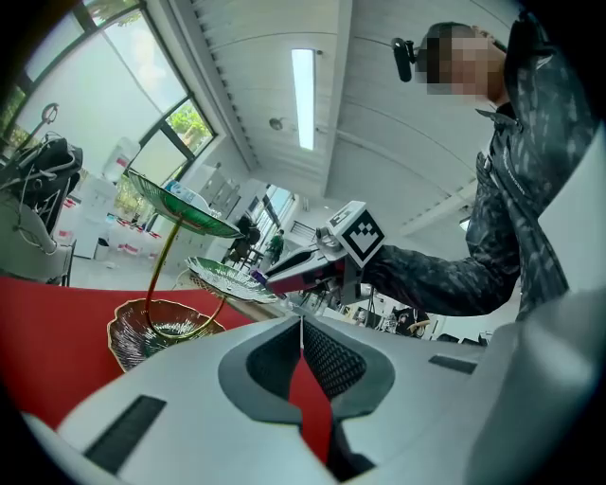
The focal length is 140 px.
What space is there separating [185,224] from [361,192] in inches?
119.68

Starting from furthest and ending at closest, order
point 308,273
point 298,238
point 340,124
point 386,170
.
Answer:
1. point 298,238
2. point 386,170
3. point 340,124
4. point 308,273

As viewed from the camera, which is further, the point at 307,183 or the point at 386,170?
the point at 307,183

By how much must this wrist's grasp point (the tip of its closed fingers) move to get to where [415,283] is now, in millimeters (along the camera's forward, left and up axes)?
(81, -173, -11)

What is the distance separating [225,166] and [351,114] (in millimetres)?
2527

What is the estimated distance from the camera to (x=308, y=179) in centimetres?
313.2

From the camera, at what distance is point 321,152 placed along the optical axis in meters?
2.214

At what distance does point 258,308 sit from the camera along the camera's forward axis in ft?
8.371

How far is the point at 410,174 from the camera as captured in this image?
67.85 inches

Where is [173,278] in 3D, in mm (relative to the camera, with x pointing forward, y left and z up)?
(1873, 2122, -570)

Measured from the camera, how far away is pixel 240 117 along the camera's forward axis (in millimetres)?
2035

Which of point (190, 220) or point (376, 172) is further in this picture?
point (376, 172)

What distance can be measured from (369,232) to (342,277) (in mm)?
76

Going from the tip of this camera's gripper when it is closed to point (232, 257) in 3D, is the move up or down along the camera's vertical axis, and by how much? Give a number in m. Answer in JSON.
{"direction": "down", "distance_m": 0.331}

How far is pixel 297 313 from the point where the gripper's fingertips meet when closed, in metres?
3.378

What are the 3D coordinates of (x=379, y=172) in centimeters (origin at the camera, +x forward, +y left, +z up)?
(201.8, -124.1, 114.3)

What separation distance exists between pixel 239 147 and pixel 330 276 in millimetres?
3455

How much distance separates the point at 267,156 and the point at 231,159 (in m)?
0.797

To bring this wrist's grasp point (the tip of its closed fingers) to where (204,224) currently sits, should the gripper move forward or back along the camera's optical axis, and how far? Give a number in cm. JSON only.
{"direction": "forward", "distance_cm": 3.0}

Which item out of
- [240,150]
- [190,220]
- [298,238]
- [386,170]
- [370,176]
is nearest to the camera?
[190,220]

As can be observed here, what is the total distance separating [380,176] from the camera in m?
2.079

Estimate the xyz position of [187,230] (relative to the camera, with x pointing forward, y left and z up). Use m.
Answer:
(1.949, 1.855, 0.209)

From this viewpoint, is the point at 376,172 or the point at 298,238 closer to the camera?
the point at 376,172

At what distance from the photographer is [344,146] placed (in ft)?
6.185

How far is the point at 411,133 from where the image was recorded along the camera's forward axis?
1.196 meters

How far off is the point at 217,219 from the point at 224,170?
3.306 m

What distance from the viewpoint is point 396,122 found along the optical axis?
1191mm
